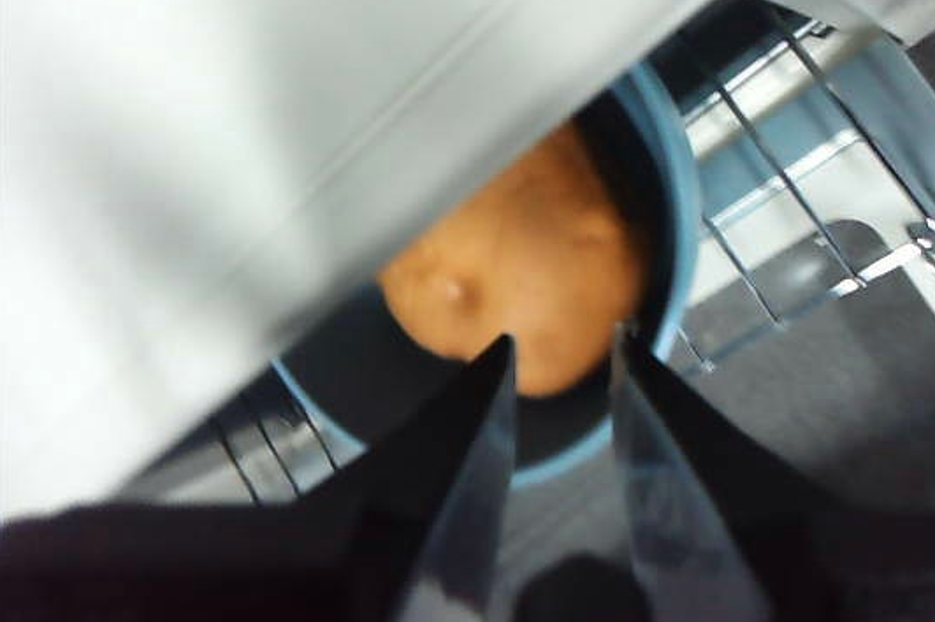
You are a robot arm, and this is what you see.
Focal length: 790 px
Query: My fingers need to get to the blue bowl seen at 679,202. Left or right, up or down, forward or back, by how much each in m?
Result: 0.022 m right, 0.015 m up and 0.032 m forward to reach the blue bowl seen at 679,202.
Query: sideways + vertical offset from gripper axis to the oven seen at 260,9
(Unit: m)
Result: 0.037 m left and 0.059 m up, then it's aligned.
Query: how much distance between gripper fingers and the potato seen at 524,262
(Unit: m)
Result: Around 0.038 m to the potato seen at 524,262.
